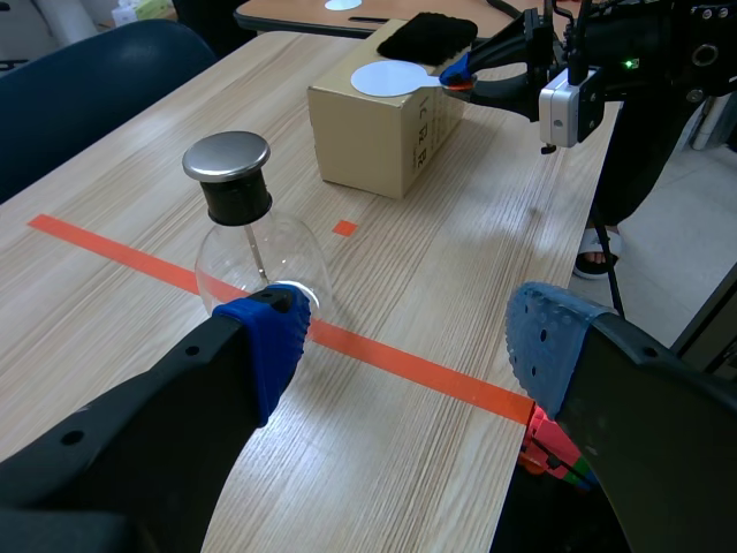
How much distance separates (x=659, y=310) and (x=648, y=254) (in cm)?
22.5

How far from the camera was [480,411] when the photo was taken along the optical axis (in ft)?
0.994

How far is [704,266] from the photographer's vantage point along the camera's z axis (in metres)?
1.342

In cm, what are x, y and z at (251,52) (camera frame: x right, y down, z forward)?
(-19.6, -38.0, 73.0)

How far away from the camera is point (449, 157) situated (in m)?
0.498

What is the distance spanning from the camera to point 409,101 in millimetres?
393

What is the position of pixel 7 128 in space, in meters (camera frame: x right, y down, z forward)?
(-0.440, -0.190, 0.541)

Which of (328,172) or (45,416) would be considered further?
(328,172)

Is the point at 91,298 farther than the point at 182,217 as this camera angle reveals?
No

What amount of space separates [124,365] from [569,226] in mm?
396

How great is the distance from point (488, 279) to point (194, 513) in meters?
0.322

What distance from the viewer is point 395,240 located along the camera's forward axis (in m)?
0.418

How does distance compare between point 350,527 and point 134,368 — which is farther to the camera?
point 134,368

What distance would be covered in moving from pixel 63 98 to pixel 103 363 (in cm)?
43.4

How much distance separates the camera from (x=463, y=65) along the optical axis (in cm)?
38.2

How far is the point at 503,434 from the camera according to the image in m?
0.291

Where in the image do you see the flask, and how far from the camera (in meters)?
(248, 254), 0.290 meters

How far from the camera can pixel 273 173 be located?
1.651 ft
